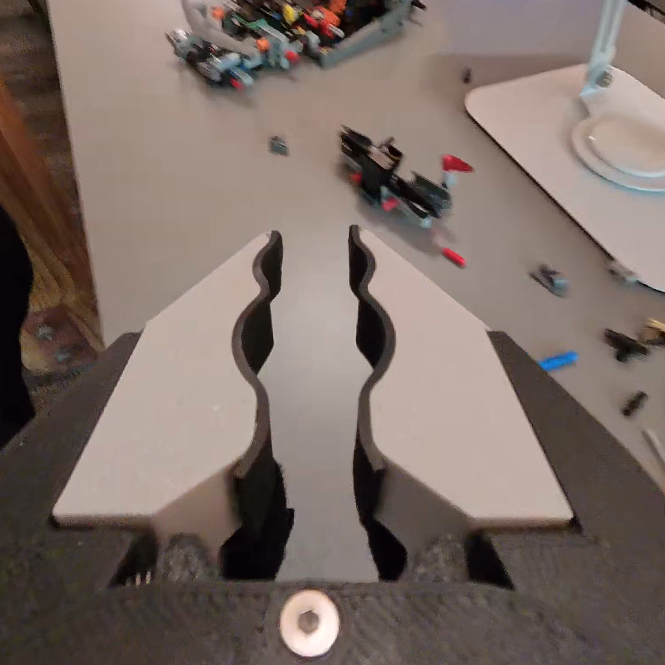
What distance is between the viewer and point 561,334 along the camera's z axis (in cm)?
28.6

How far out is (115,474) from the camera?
69 millimetres

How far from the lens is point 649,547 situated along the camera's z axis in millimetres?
65

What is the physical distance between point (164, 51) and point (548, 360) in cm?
40.0

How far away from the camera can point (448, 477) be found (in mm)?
71

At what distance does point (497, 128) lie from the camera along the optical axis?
1.231 ft

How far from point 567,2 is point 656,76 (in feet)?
0.475

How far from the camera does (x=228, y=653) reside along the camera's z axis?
50 mm

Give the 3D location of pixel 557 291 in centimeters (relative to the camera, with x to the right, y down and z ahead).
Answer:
(13.4, -2.7, 30.0)

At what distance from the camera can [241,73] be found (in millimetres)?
387

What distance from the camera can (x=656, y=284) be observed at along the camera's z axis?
0.304 meters

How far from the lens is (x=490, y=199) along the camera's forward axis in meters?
0.338

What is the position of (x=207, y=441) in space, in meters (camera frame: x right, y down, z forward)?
(-0.018, 0.015, 0.074)

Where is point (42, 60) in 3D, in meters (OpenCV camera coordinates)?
(-1.062, -1.004, 1.675)
